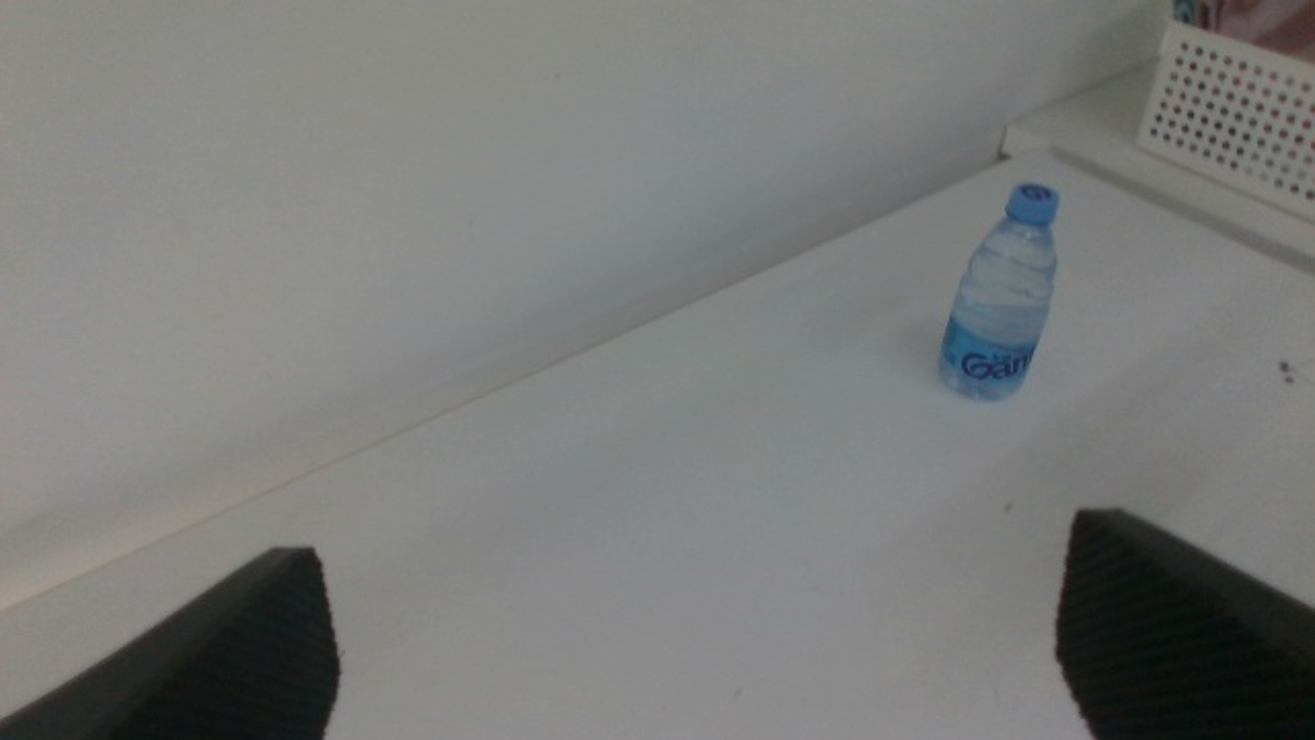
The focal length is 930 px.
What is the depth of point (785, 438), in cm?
65.9
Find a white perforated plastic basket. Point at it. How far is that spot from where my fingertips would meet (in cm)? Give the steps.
Where the fingertips would meet: at (696, 598), depth ≈ 11.9 cm
White perforated plastic basket: at (1229, 105), depth ≈ 87.9 cm
Forward = object depth − fingertip depth = 87.9 − 11.9 = 76.0 cm
Right of the fingertips ≈ 52.6 cm
Down from the fingertips ≈ -28.2 cm
Straight-line distance = √(forward² + right² + down²) = √(76.0² + 52.6² + (-28.2)²) = 96.6 cm
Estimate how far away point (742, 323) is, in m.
0.750
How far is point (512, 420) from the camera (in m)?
0.673
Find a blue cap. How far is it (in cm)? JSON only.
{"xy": [1034, 202], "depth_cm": 61.2}
